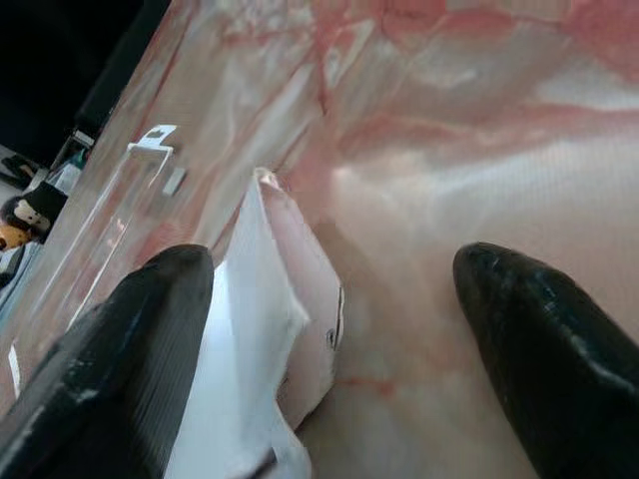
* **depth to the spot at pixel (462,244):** 10.4 cm.
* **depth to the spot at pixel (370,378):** 10.5 cm.
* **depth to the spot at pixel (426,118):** 13.3 cm.
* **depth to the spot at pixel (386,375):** 10.2 cm.
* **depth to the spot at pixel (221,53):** 34.1 cm.
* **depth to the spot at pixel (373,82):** 16.2 cm.
